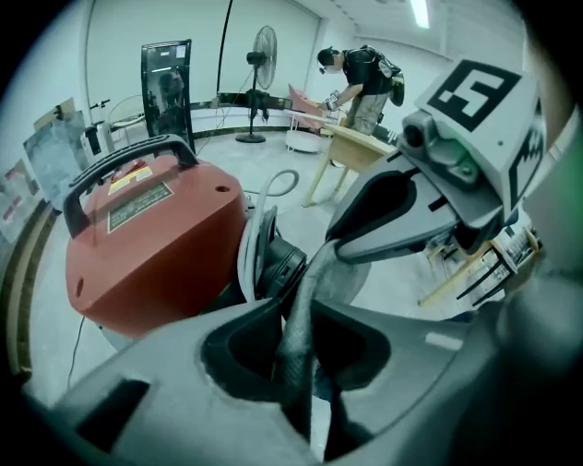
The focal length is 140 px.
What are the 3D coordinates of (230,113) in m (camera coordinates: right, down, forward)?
(-0.906, -1.764, 1.552)

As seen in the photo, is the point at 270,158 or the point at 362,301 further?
the point at 270,158

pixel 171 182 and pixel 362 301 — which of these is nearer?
pixel 171 182

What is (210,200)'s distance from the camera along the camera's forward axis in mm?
88

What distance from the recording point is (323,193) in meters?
0.99

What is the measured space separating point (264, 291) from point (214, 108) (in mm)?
2458

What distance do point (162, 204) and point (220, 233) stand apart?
0.166ft

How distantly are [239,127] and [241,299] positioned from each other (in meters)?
2.54

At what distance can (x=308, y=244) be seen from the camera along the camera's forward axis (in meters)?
0.66

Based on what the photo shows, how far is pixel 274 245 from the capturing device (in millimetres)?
124

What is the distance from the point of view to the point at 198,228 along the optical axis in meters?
0.07

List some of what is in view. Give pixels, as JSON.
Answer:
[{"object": "black glass cabinet", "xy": [169, 86]}, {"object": "person", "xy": [361, 77]}, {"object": "red vacuum cleaner", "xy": [154, 242]}, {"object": "grey fabric dust bag", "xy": [315, 274]}, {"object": "standing fan", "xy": [263, 52]}]

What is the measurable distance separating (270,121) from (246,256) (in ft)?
9.34

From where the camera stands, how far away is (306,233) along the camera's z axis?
2.294 feet

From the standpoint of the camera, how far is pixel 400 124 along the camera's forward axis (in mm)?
1965

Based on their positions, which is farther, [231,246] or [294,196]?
[294,196]

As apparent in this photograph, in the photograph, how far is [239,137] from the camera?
5.123 ft

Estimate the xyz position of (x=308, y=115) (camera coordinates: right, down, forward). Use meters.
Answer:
(0.170, -1.163, 1.123)
